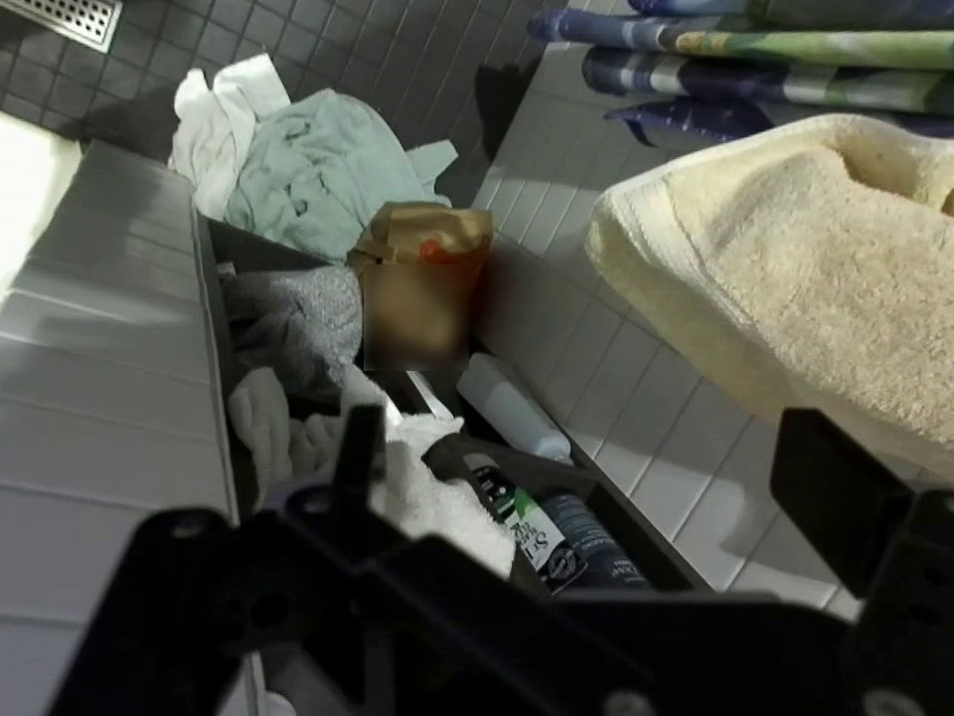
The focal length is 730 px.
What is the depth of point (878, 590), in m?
0.09
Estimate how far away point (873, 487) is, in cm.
12.6
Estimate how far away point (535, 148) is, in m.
1.13
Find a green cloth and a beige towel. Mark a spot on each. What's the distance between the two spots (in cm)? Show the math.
Green cloth: at (330, 167), depth: about 111.2 cm
Beige towel: at (838, 257), depth: about 37.1 cm
Difference across the image: about 44.7 cm
Depth difference = 111.2 - 37.1 = 74.1 cm
Straight-line distance = sqrt(difference across the image^2 + depth difference^2) = sqrt(44.7^2 + 74.1^2) = 86.5 cm
